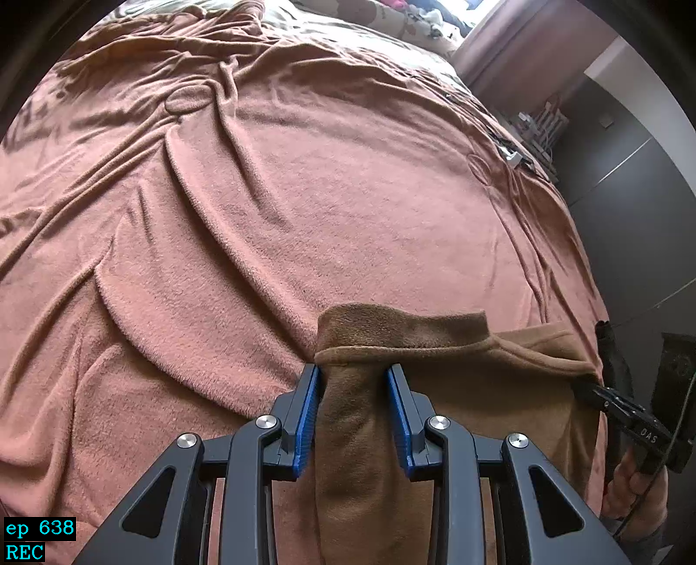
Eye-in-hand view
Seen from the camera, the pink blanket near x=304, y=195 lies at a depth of 18 centimetres.
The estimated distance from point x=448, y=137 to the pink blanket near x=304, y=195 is 27 centimetres.
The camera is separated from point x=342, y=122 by 23 centimetres.
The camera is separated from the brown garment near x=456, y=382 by 13 centimetres.
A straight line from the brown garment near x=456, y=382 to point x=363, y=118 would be 28 centimetres long.
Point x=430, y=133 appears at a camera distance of 29 centimetres.
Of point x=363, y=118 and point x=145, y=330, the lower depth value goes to point x=145, y=330.
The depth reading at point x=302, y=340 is 13 centimetres.
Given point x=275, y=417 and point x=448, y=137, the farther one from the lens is point x=448, y=137.
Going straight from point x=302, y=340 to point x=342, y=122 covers 22 centimetres.
